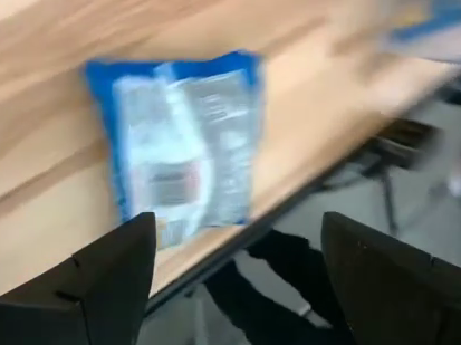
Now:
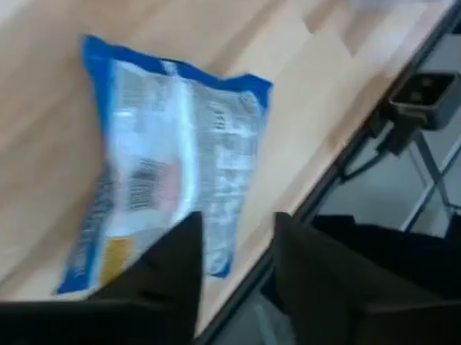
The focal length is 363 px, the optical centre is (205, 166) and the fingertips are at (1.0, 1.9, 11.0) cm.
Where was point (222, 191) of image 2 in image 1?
[230, 169]
